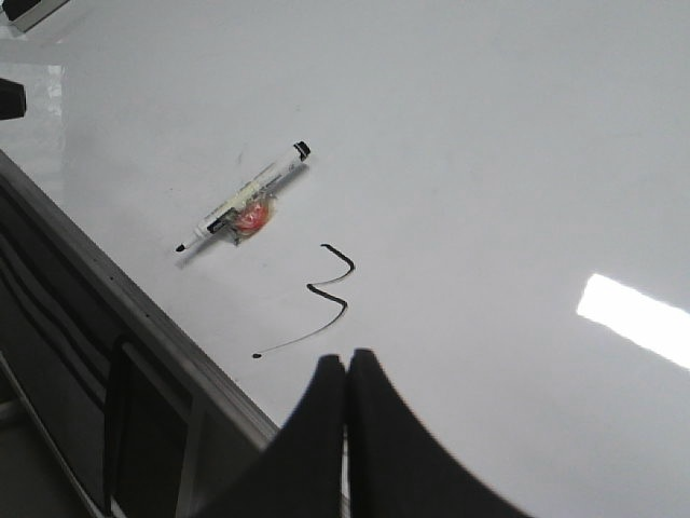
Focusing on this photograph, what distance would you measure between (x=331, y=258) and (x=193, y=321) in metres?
0.12

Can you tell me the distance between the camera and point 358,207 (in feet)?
1.37

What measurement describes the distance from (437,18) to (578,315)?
307 millimetres

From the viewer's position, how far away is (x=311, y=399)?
9.1 cm

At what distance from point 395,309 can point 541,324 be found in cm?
9.5

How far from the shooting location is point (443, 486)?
6.6 centimetres

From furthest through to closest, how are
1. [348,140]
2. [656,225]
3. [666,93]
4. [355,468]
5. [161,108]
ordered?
[161,108] > [348,140] > [666,93] > [656,225] > [355,468]

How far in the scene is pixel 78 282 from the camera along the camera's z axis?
57.7 cm

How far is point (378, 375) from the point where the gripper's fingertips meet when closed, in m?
0.02

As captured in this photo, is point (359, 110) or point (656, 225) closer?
point (656, 225)

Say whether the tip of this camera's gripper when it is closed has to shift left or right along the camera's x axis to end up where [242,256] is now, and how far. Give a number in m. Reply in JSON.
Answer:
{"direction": "left", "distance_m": 0.090}

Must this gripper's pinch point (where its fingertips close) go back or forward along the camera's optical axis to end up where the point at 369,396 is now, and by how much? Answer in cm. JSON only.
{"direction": "back", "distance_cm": 2.6}

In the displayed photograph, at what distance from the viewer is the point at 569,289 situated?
0.33m

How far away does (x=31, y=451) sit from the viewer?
1.24 metres

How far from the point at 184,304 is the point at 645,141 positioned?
14.19 inches

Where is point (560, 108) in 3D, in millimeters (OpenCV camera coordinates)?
(156, -103, 394)

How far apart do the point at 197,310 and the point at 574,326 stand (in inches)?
10.94

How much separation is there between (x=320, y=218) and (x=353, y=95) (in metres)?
0.13

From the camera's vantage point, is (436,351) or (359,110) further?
(359,110)

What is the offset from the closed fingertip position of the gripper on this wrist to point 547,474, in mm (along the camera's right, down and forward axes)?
(108, 93, 176)

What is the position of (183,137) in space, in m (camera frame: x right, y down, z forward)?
(-0.169, -0.112, 0.540)

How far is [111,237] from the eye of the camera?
1.642 ft

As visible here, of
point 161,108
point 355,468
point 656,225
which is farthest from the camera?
point 161,108

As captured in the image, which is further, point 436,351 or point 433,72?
point 433,72

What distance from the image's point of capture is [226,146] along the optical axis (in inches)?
20.11

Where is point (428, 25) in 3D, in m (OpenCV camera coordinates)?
(0.073, -0.204, 0.489)

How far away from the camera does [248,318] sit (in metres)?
0.41
